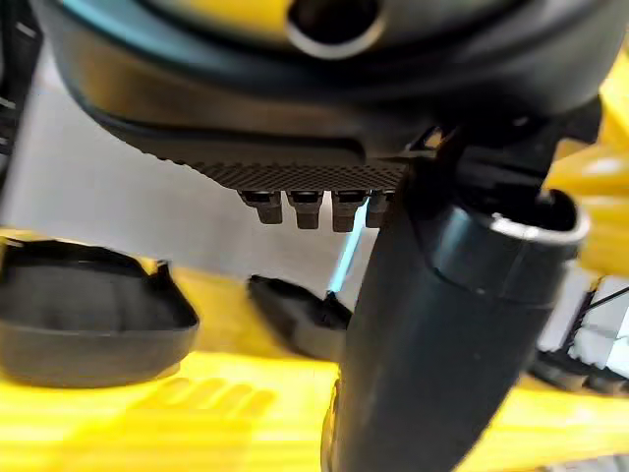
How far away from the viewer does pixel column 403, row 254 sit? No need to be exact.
Around 0.07 metres.

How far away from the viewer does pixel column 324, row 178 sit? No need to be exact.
Around 0.09 metres.

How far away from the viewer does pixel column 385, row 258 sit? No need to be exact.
Around 0.08 metres.

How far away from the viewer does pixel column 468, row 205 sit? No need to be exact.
Around 0.06 metres.

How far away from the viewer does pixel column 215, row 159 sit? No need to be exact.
Around 0.07 metres.

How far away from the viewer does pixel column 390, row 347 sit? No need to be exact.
Around 0.07 metres.

